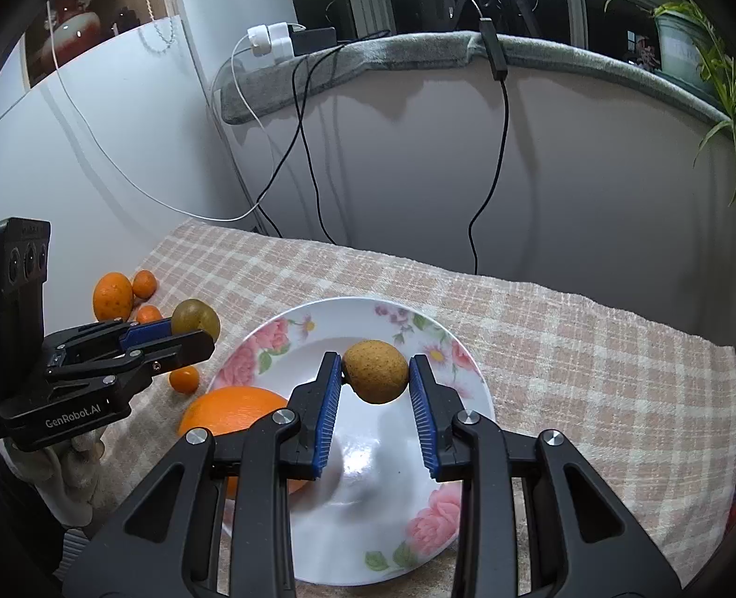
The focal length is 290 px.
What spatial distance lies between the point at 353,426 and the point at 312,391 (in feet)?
0.291

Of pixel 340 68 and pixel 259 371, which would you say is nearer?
pixel 259 371

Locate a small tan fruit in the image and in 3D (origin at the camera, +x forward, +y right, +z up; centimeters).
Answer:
(376, 371), at (11.4, 0.3, -2.9)

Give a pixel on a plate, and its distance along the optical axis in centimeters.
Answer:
[276, 331], 19.7 centimeters

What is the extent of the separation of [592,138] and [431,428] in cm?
32.2

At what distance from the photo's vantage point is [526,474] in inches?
2.45

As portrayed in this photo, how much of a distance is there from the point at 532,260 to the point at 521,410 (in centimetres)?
27.4

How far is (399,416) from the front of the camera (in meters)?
0.166

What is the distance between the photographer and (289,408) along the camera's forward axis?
0.082 m

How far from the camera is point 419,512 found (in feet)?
0.378

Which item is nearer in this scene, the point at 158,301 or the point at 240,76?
the point at 158,301

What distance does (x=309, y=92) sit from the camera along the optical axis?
31.2 centimetres

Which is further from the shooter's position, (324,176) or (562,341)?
(324,176)

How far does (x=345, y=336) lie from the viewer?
0.640 ft

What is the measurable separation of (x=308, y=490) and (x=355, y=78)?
40.9 cm

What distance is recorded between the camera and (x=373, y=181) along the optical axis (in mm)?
396

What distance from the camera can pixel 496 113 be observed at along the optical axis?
240 millimetres

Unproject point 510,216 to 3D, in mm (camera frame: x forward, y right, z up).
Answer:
(330, 184, 106)

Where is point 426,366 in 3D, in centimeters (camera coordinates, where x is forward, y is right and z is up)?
(11.1, 2.3, -2.7)
